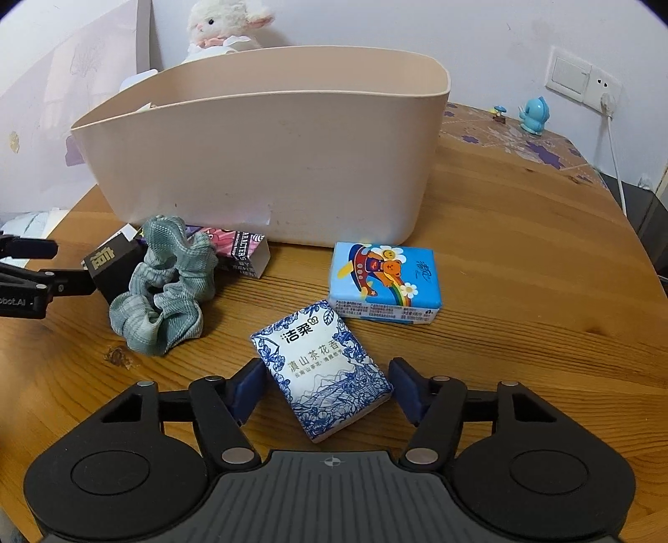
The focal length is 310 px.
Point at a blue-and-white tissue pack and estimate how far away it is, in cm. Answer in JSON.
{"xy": [325, 374], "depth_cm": 14.6}
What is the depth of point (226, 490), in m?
0.046
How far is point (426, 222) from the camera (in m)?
0.248
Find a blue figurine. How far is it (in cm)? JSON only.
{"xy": [534, 115], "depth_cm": 38.6}
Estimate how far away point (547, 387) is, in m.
0.156
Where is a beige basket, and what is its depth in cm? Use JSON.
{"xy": [312, 145], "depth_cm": 14.8}
